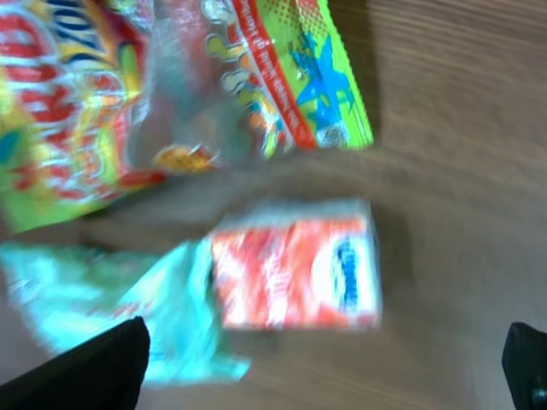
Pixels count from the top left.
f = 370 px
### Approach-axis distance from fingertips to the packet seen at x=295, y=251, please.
58 millimeters

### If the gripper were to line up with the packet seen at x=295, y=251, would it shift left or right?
left

